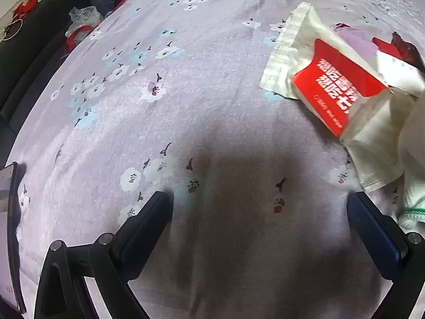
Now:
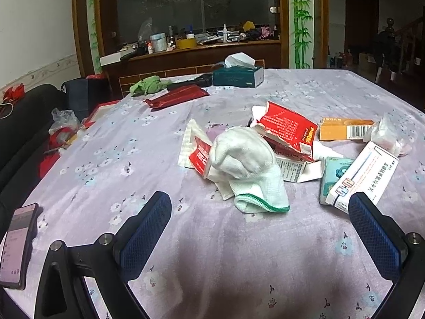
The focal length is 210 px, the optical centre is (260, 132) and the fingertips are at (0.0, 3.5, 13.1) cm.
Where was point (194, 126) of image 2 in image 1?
[315, 19]
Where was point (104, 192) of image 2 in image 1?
[110, 140]
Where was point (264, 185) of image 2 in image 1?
out of view
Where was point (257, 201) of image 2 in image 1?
out of view
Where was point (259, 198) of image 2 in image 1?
out of view
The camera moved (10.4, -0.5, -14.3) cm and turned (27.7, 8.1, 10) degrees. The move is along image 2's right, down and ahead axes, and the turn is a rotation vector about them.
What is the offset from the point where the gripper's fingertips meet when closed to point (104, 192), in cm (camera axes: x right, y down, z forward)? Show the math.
Match in image 1: (110, 140)
Lens distortion: too large to triangulate
Depth by eye ≈ 23.9 cm
Right of the camera ≈ -23.2 cm
Down from the camera ≈ 8.9 cm
Offset = (right, down, depth) − fingertips = (-23.2, 8.9, 23.9) − (0.0, 3.5, 13.1) = (-23.2, 5.4, 10.8) cm
Would the fingertips close on that exact spot? no
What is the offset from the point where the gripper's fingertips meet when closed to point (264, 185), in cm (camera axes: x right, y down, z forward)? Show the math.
Match in image 1: out of view, so can't triangulate
Depth by eye ≈ 20.3 cm
Right of the camera = (x − centre x) × depth / focal length = (264 − 260) × 20.3 / 210 = 0.4 cm
Down from the camera = (y − centre y) × depth / focal length = (185 − 132) × 20.3 / 210 = 5.1 cm
Offset = (right, down, depth) − fingertips = (0.4, 5.1, 20.3) − (0.0, 3.5, 13.1) = (0.4, 1.6, 7.2) cm
Would the fingertips close on that exact spot? no
